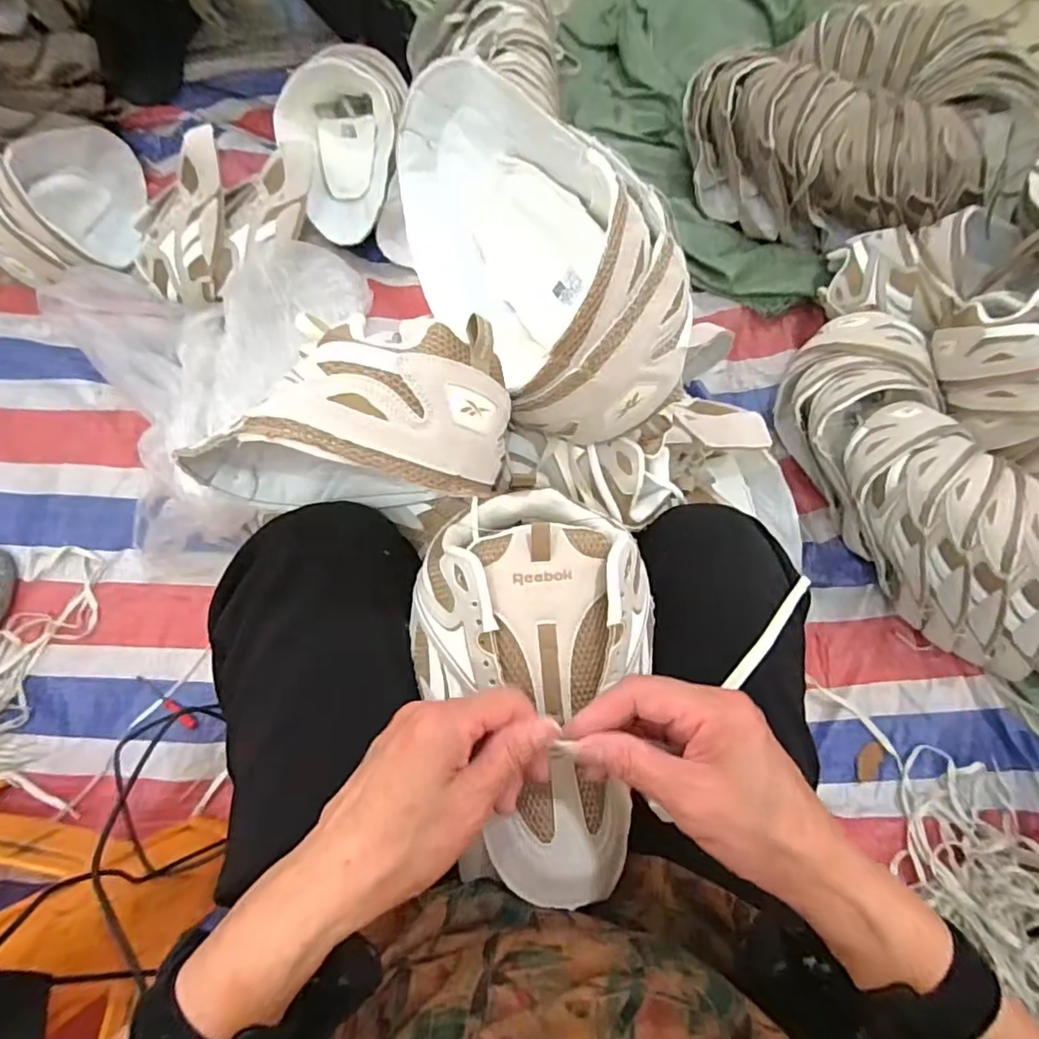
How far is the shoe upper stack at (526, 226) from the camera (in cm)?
37.4
